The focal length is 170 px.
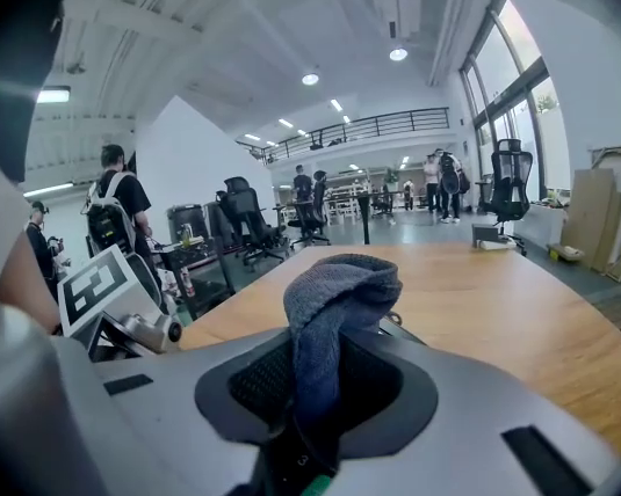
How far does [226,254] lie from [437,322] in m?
3.433

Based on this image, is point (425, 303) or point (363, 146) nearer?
point (425, 303)

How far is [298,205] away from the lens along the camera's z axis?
2789 mm

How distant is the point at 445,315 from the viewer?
0.292 m

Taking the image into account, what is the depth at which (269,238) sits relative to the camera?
2164mm

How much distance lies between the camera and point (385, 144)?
194.59 inches

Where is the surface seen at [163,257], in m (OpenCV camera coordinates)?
(-1.172, 0.084, 1.177)

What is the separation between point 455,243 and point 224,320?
3.068ft

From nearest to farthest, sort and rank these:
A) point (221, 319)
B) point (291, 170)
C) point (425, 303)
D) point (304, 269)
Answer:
1. point (425, 303)
2. point (221, 319)
3. point (304, 269)
4. point (291, 170)

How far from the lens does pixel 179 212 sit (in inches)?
93.49

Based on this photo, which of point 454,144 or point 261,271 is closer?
point 261,271

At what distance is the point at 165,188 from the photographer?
92.02 inches

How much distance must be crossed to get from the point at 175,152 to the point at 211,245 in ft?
8.054

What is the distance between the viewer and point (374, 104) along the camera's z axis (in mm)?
4687

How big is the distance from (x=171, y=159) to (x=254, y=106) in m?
4.056

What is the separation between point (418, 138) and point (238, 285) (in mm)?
6329

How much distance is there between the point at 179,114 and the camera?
2375 mm

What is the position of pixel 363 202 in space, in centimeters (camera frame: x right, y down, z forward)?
(48.3, -41.7, 151.5)

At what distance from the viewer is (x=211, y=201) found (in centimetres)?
331.0

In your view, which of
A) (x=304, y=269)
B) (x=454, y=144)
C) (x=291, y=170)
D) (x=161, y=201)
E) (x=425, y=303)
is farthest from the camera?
(x=291, y=170)

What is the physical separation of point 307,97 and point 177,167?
186.97 inches

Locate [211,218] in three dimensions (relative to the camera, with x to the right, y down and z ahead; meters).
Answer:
(-1.891, -0.556, 3.114)

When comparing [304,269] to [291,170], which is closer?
[304,269]
